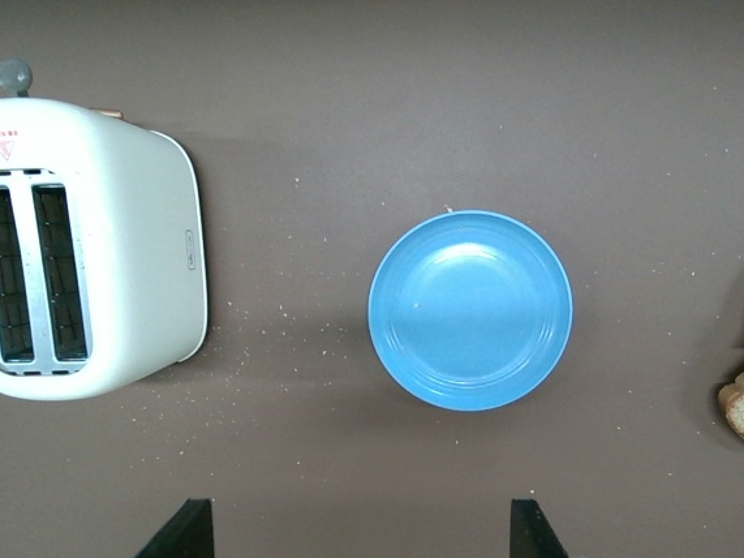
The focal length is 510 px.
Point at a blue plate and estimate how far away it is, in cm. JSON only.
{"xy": [471, 303], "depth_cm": 51.0}
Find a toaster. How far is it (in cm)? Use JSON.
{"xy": [91, 303], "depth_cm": 36.3}
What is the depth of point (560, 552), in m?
0.12
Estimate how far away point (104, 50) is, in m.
0.49
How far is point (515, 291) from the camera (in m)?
0.51
